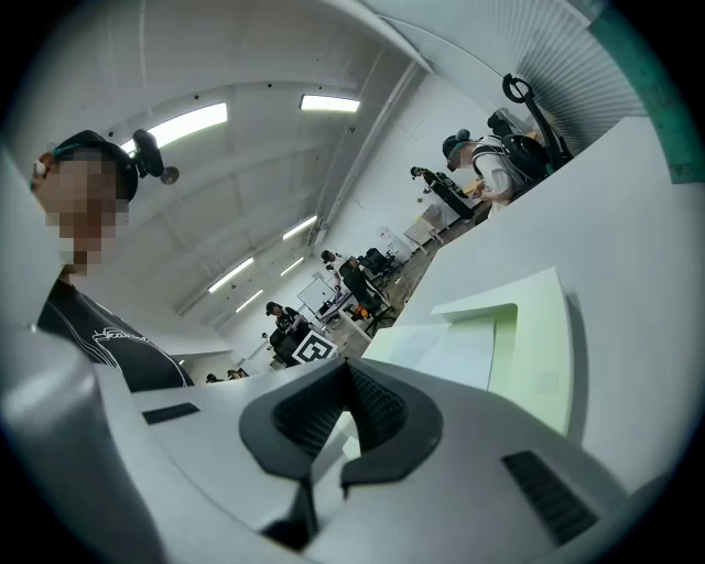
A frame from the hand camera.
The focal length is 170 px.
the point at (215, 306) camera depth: 4.715 meters
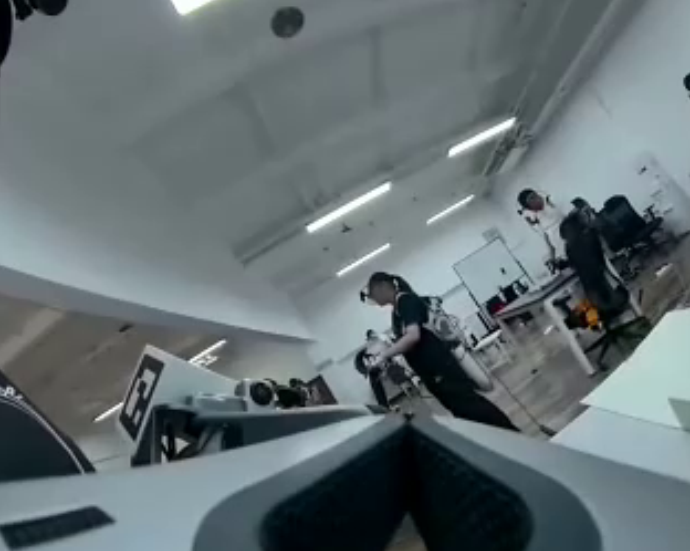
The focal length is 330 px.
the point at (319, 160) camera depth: 4.668 meters
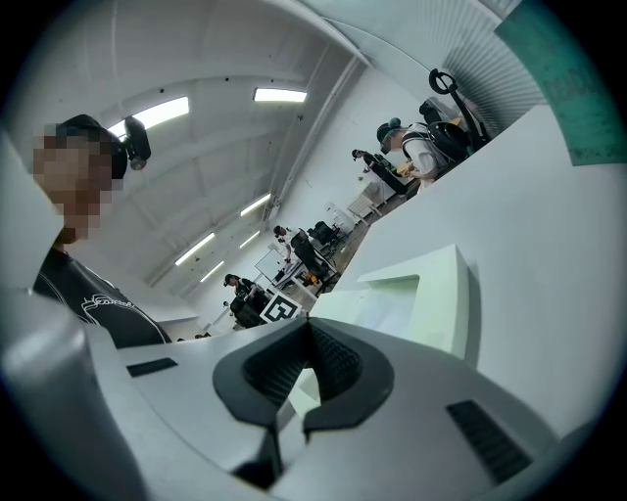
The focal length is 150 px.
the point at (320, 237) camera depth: 5.086 meters
